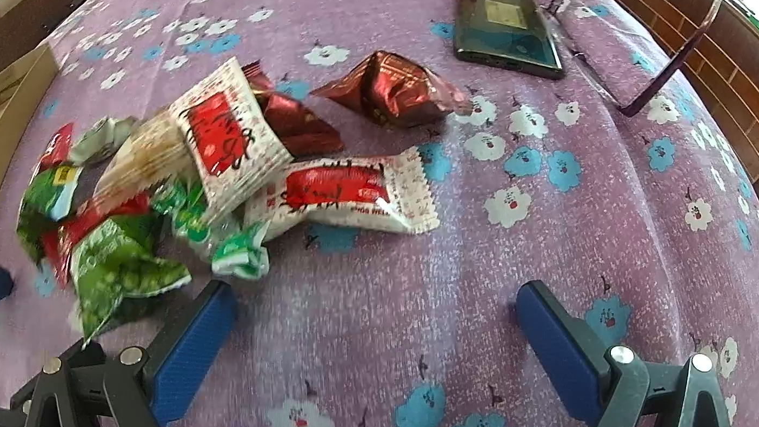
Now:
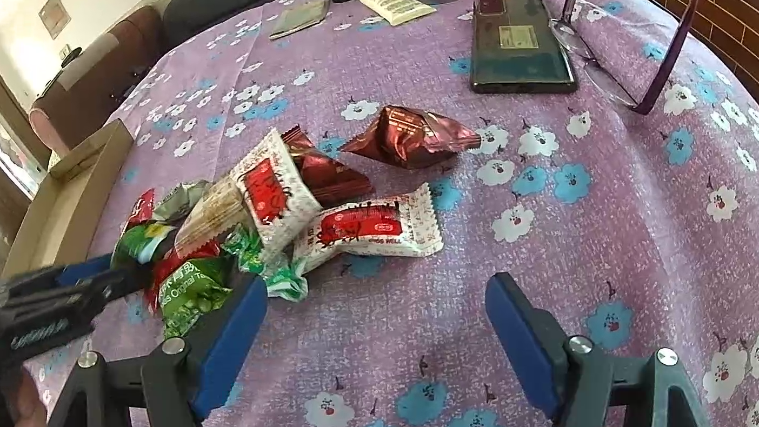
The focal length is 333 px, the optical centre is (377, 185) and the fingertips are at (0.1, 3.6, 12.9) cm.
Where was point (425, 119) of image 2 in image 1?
[426, 72]
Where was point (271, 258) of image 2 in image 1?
[217, 221]
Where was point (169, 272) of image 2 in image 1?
[84, 232]
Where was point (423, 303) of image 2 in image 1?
[418, 291]
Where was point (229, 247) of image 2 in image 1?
[159, 203]
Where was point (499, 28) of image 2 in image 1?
[485, 2]
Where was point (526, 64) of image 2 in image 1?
[514, 42]
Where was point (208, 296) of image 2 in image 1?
[135, 268]
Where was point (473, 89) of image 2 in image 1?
[457, 55]
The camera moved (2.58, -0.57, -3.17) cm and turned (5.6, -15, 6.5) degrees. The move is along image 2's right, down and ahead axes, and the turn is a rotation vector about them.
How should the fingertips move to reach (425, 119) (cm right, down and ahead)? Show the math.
Same point in image 1: (426, 72)
Lens distortion: small
With the camera's turn undone = (426, 72) rotated by (-5.6, 15, -6.5) degrees = (505, 91)
Parallax in x = 505 − 425 = 80 px
Pixels from centre = 505 − 377 = 128 px
Depth = (focal length × move right − pixels from centre × move ahead) / parallax = (333 × 2.58 − 128 × (-3.17)) / 80 = (859.14 − (-405.76)) / 80 = 1264.9 / 80 = 15.8 cm
Right of the camera = (x − centre x) × depth / focal length = (425 − 377) × 15.8 / 333 = 2.3 cm
Down from the camera = (y − centre y) × depth / focal length = (119 − 185) × 15.8 / 333 = -3.1 cm
Offset = (right, down, depth) − fingertips = (2.3, -3.1, 15.8) − (0.1, 3.6, 12.9) = (2.2, -6.7, 2.9) cm
Between the fingers? no
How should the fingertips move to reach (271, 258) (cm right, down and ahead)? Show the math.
Same point in image 1: (217, 221)
Lens distortion: small
With the camera's turn undone = (217, 221) rotated by (-5.6, 15, -6.5) degrees = (319, 262)
Parallax in x = 319 − 271 = 48 px
Pixels from centre = 319 − 377 = -58 px
Depth = (focal length × move right − pixels from centre × move ahead) / parallax = (333 × 2.58 − (-58) × (-3.17)) / 48 = (859.14 − 183.86) / 48 = 675.28 / 48 = 14.1 cm
Right of the camera ≈ -4.8 cm
Down from the camera ≈ 3.3 cm
Offset = (right, down, depth) − fingertips = (-4.8, 3.3, 14.1) − (0.1, 3.6, 12.9) = (-4.9, -0.3, 1.2) cm
Between the fingers? maybe
